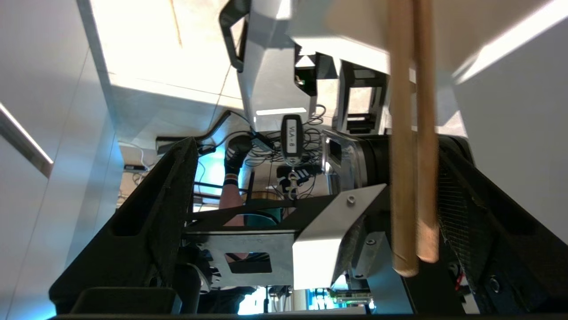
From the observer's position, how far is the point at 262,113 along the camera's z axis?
0.729m

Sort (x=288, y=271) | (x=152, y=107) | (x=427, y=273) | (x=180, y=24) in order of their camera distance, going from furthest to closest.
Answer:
1. (x=152, y=107)
2. (x=180, y=24)
3. (x=288, y=271)
4. (x=427, y=273)

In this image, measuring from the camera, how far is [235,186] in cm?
150.2

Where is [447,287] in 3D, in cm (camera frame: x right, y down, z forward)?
(14.8, 11.0, 25.4)

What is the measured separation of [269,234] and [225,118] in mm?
1010

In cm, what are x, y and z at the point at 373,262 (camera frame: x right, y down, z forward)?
(11.2, 12.1, 35.1)

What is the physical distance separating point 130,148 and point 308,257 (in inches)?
56.98

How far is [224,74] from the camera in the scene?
1.014 meters

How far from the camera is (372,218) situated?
1.009 ft

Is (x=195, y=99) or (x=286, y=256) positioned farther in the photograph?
(x=195, y=99)

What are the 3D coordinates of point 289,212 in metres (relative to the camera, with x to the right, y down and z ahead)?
(0.009, 0.055, 0.332)

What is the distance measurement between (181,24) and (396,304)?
87.5 centimetres

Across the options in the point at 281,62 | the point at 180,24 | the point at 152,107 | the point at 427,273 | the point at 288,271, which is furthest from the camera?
the point at 152,107

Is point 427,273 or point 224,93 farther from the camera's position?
point 224,93

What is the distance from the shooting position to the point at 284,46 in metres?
0.561

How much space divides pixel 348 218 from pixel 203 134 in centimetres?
118.2

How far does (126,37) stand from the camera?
34.16 inches

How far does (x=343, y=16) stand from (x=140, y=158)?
1.743 m

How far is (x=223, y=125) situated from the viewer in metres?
1.304

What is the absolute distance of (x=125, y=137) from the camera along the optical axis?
4.580 ft

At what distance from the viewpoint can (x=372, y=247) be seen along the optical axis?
32.6 centimetres

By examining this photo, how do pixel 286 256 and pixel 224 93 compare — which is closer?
pixel 286 256

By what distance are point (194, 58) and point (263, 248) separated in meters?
0.804
